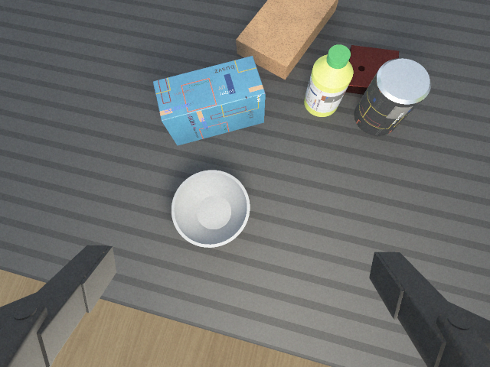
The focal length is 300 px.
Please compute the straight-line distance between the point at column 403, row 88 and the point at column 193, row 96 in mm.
293
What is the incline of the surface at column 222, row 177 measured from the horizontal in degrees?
63
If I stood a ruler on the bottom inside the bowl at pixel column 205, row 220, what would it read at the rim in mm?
39
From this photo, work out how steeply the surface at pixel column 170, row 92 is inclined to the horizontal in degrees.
0
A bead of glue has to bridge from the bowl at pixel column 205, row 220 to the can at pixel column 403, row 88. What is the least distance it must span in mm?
224
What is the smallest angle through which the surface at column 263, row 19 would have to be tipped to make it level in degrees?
0
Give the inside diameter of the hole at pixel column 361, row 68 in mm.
11
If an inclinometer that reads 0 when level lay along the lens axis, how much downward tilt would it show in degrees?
74
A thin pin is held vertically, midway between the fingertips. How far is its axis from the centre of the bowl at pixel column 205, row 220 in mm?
106
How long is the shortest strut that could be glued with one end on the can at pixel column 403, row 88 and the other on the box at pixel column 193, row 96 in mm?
155
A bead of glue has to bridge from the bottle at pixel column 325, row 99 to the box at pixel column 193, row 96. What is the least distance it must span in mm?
78
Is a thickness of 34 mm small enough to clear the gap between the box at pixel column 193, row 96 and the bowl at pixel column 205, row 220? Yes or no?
yes
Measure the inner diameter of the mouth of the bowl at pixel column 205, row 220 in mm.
108
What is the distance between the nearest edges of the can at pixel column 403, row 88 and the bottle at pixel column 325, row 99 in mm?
29
